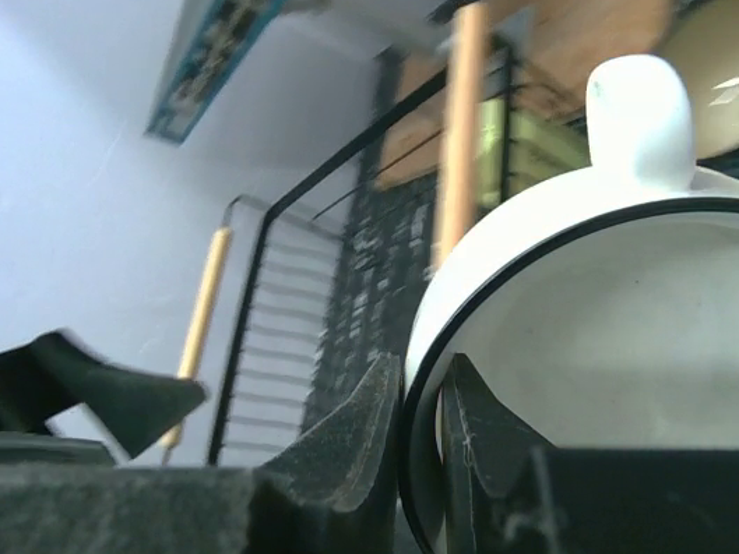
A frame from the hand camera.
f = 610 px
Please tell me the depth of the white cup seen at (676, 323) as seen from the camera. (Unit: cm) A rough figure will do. 14
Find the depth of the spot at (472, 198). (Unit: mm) 314
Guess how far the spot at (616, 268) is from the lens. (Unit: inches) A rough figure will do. 5
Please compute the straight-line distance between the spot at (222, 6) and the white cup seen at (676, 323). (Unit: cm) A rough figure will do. 43
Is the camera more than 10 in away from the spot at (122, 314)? yes
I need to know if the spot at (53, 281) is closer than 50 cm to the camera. no
